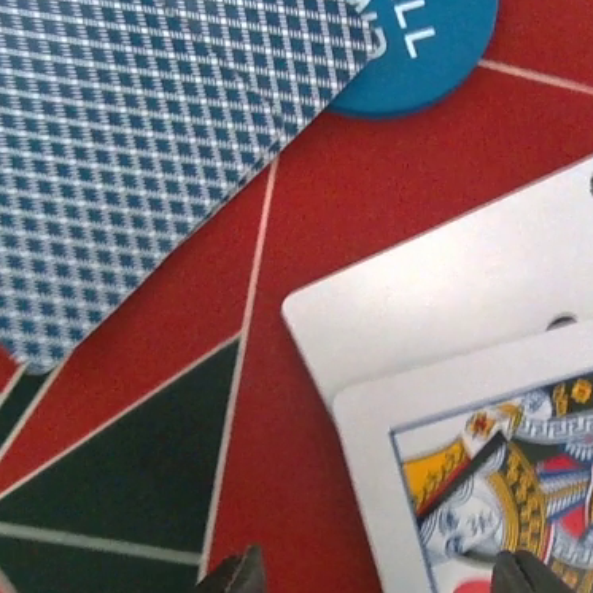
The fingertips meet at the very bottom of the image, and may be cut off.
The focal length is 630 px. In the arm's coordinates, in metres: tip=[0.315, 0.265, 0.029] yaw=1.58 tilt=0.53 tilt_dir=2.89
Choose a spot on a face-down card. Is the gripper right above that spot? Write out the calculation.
Face-down card: pixel (65, 127)
Spot straight below the gripper: (367, 562)
Offset right in the image ≈ -0.052 m
Offset up in the image ≈ 0.076 m
Image right, in the arm's axes = (cos(yaw), sin(yaw)) = (cos(1.58), sin(1.58)) = (-0.009, 1.000)
Image up, in the arm's axes = (-sin(yaw), cos(yaw)) = (-1.000, -0.009)
Move = offset right * image right + offset up * image up = -0.052 * (-0.009, 1.000) + 0.076 * (-1.000, -0.009) = (-0.076, -0.053) m
New position = tip + move = (0.315, 0.265) + (-0.076, -0.053) = (0.239, 0.212) m
Distance to move = sqrt((-0.076)^2 + (-0.053)^2) = 0.093 m
Lined up (within 0.02 m)? 0.093 >= 0.02, so no
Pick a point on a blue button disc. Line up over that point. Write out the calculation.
Blue button disc: pixel (407, 50)
Spot straight below the gripper: (367, 562)
Offset right in the image ≈ 0.008 m
Offset up in the image ≈ 0.093 m
Image right, in the arm's axes = (cos(yaw), sin(yaw)) = (cos(1.58), sin(1.58)) = (-0.009, 1.000)
Image up, in the arm's axes = (-sin(yaw), cos(yaw)) = (-1.000, -0.009)
Move = offset right * image right + offset up * image up = 0.008 * (-0.009, 1.000) + 0.093 * (-1.000, -0.009) = (-0.093, 0.007) m
New position = tip + move = (0.315, 0.265) + (-0.093, 0.007) = (0.222, 0.272) m
Distance to move = sqrt((-0.093)^2 + 0.007^2) = 0.093 m
Lined up before the move (within 0.02 m)? 0.093 >= 0.02, so no
